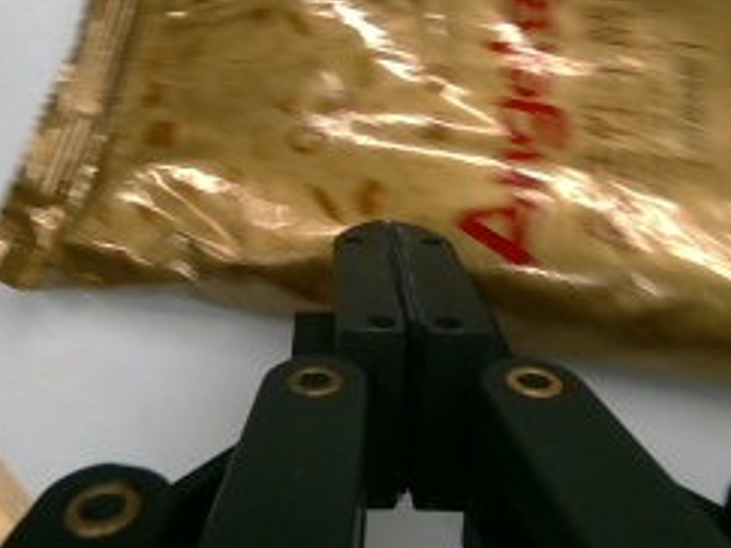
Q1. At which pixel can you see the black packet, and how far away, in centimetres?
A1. No black packet in view, so I can't say.

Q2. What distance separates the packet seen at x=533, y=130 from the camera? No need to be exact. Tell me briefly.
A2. 12 centimetres.

